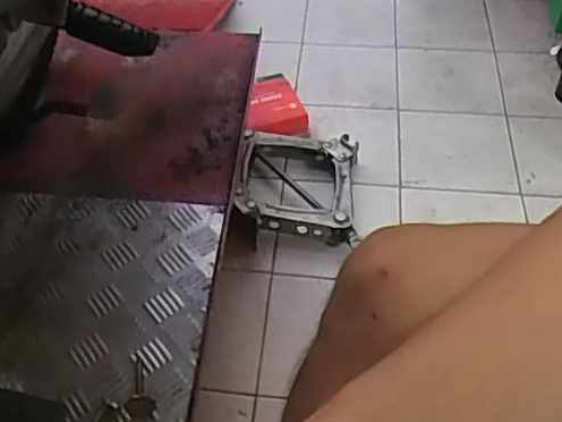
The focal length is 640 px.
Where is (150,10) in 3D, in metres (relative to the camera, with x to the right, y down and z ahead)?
(-0.298, -0.455, 1.441)

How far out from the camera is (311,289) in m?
0.961

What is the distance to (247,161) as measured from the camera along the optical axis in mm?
1061

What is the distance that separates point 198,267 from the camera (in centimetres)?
76.5

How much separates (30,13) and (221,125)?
425 millimetres

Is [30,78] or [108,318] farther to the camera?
[30,78]

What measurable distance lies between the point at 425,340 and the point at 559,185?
92.1 cm

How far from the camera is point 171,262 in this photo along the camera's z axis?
77.0cm

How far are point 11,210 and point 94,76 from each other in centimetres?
24.2

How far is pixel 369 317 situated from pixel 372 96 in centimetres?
92.1

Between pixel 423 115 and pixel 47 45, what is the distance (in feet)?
2.208

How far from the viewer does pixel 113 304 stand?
73.1 centimetres

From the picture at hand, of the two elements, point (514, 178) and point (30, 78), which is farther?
point (514, 178)

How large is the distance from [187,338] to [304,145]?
0.492 metres

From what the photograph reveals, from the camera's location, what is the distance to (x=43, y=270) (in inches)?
29.46

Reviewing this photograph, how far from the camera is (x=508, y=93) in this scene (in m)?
1.219

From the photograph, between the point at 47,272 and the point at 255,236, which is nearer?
the point at 47,272

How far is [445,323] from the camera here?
27.5 cm

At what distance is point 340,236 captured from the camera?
3.220 ft

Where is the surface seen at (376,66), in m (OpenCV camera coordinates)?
(0.192, -0.291, 1.298)

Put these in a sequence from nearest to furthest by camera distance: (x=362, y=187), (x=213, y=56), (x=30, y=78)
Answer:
1. (x=30, y=78)
2. (x=213, y=56)
3. (x=362, y=187)

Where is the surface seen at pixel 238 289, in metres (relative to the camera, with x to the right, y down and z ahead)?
(-0.063, 0.117, 0.951)

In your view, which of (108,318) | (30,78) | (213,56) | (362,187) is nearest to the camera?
(108,318)
